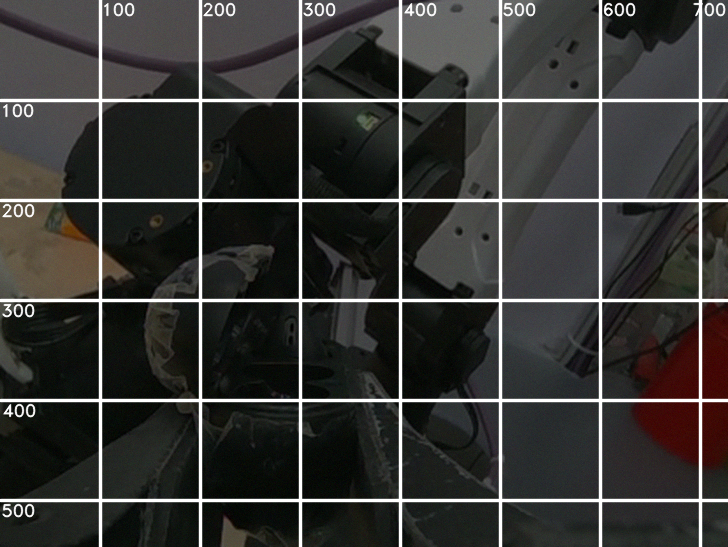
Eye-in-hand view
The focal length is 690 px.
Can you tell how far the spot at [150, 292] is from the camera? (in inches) 10 inches
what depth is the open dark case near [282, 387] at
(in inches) 4 inches
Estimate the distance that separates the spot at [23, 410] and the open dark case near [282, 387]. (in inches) 6 inches
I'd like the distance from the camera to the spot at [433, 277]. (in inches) 19 inches
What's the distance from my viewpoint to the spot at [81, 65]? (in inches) 29 inches
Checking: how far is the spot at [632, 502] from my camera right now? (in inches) 24 inches
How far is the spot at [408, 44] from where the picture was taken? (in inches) 12 inches
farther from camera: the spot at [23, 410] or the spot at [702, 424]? the spot at [702, 424]
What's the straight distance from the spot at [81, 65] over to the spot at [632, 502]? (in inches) 28 inches
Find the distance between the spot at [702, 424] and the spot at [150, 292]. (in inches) 26 inches
